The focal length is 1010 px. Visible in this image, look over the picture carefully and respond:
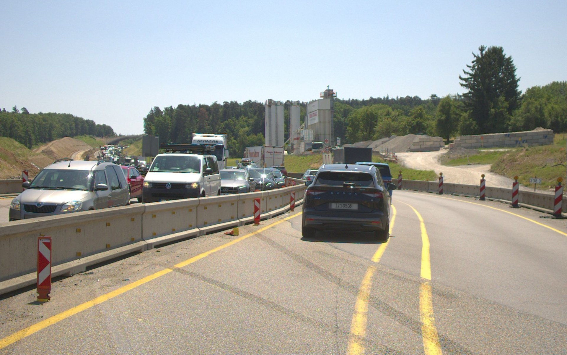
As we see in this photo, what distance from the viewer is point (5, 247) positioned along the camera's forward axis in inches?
426

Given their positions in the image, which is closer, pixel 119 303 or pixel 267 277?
pixel 119 303

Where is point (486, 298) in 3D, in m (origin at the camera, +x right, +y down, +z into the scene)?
(2.40, 1.45, 11.88)

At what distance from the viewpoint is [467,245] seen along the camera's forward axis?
20.8m

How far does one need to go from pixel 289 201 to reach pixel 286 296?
2390 cm

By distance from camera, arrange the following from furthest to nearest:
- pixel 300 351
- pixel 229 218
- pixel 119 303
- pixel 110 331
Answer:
1. pixel 229 218
2. pixel 119 303
3. pixel 110 331
4. pixel 300 351

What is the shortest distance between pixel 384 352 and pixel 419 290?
4.33 m

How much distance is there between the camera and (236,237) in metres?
21.0

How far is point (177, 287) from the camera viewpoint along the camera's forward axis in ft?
40.7

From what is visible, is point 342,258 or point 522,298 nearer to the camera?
point 522,298

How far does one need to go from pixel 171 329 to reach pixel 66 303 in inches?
80.7

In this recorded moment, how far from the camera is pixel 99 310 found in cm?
1049

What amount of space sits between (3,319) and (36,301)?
123 centimetres

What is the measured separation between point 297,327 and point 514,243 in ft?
44.5

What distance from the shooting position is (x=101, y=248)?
1475cm

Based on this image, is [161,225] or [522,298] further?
[161,225]

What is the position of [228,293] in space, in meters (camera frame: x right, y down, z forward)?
(-0.63, 1.40, 11.90)

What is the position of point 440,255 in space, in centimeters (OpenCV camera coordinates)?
(283, 145, 1805)

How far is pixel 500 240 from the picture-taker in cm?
2332

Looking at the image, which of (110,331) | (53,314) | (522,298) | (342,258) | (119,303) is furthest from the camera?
(342,258)

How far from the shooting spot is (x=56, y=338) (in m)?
8.75

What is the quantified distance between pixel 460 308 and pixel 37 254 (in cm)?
503

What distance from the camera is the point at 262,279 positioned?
530 inches
